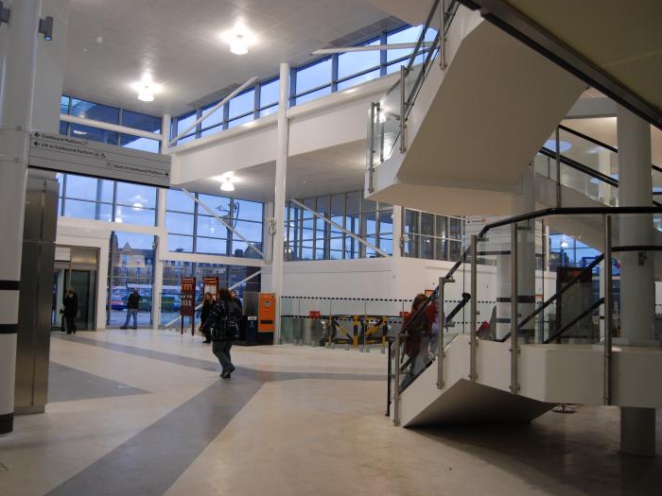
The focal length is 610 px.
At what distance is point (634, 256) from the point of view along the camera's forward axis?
18.0 ft

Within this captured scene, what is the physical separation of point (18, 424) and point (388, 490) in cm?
434

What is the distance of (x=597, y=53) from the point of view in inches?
118

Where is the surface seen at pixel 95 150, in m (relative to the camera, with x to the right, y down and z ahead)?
(-2.91, -1.20, 7.48)

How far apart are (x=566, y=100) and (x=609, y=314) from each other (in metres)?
3.05

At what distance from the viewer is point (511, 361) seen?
5.37 m

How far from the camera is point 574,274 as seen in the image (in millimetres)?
5580

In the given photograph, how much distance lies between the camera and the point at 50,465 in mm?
5256

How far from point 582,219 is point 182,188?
932 inches

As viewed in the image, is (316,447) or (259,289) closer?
(316,447)

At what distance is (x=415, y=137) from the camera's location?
27.0 feet

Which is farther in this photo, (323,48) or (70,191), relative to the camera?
(70,191)

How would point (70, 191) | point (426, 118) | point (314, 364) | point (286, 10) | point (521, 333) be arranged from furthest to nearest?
point (70, 191) > point (286, 10) > point (314, 364) > point (426, 118) > point (521, 333)

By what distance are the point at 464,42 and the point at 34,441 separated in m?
5.91

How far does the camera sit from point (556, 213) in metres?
5.18

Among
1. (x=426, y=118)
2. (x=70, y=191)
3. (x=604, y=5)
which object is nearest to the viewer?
(x=604, y=5)

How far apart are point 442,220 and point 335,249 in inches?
204

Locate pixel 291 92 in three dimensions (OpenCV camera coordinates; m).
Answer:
(-1.48, -5.87, 23.04)

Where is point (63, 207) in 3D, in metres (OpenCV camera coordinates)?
(-11.13, -1.69, 25.26)

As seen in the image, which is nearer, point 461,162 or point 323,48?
point 461,162

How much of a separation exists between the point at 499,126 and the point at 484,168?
134cm

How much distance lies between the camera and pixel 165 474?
5.11m

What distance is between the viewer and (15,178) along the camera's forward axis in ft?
21.1
